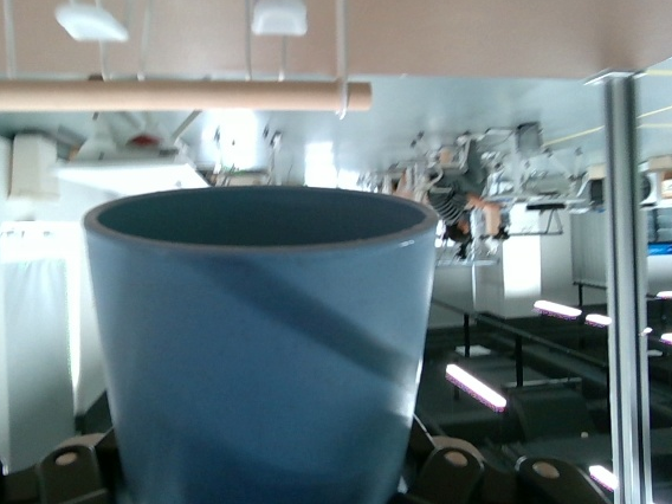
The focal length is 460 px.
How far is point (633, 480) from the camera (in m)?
0.766
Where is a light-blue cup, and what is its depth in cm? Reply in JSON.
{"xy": [263, 309], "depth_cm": 7.8}
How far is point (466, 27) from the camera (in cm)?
53.8
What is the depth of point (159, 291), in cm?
8.0
